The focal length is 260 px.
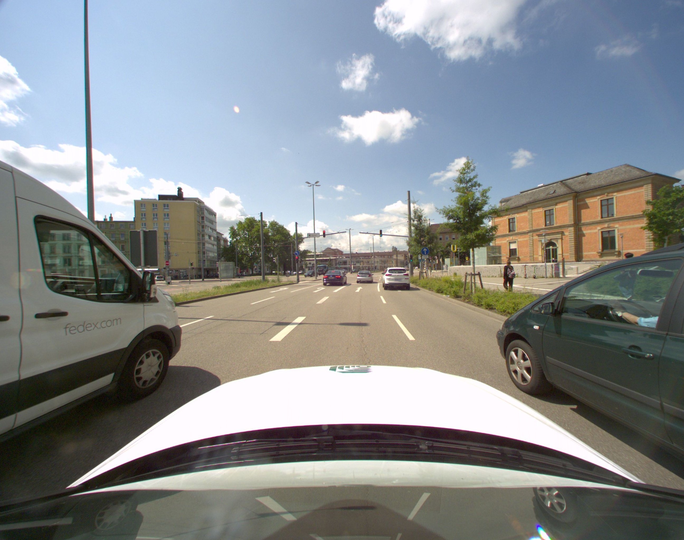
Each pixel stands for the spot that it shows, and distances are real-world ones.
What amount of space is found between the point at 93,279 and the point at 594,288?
15.9 ft

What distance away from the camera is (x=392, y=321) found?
24.8 feet

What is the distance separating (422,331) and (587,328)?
4243 mm

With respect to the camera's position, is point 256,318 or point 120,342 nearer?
point 120,342

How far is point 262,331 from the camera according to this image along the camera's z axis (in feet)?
21.2

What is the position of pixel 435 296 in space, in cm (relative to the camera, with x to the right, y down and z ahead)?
(483, 150, 1393)

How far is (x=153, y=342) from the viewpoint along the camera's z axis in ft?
10.5

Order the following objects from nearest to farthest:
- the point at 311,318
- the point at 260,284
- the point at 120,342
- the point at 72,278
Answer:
the point at 72,278 < the point at 120,342 < the point at 311,318 < the point at 260,284

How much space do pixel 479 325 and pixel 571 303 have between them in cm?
466

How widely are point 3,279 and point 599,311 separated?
4.70 meters

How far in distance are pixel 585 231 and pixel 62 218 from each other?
158 feet

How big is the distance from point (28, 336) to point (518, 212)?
173 ft

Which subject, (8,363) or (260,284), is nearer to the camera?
(8,363)

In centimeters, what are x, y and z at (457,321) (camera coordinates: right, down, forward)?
(320, 151, 740)

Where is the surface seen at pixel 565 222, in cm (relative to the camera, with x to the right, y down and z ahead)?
(3116, -654, 3648)

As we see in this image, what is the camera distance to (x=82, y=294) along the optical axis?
95.2 inches

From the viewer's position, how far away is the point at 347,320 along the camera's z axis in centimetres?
762

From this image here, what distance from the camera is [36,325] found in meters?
2.01

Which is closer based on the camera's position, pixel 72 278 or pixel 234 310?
pixel 72 278

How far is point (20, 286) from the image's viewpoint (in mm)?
1870

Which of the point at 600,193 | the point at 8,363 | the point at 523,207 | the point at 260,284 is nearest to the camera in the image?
the point at 8,363

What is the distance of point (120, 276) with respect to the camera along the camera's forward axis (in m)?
2.82

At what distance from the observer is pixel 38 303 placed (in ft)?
6.69
